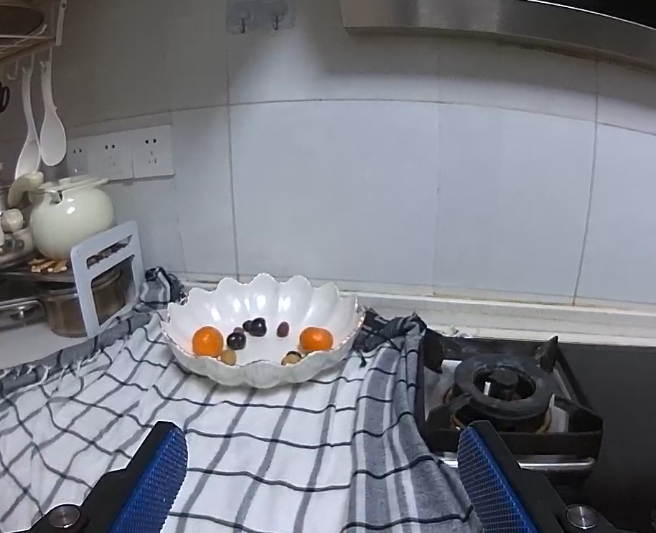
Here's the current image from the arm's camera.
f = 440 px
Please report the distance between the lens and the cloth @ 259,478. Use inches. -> About 15.4 inches from the camera.
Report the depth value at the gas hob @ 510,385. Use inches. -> 17.8 inches from the camera.
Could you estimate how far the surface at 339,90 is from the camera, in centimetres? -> I'd say 64.2 centimetres.
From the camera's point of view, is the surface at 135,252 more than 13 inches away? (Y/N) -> Y
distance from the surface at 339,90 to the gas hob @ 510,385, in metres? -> My estimate is 0.482 metres.
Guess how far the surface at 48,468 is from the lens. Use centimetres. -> The surface at 48,468 sits about 37.3 centimetres away.
